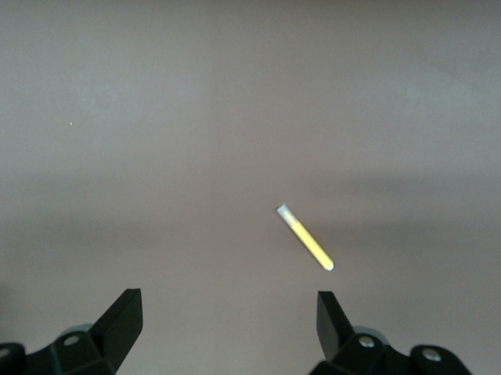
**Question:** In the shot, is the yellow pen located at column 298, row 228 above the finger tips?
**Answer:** Yes.

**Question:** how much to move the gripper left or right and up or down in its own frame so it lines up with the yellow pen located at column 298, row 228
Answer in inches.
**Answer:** The in-plane displacement from the gripper axis to the yellow pen located at column 298, row 228 amounts to 3.5 inches right and 1.6 inches down.

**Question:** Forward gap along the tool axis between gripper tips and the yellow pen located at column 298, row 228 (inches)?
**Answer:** Approx. 12.5 inches.

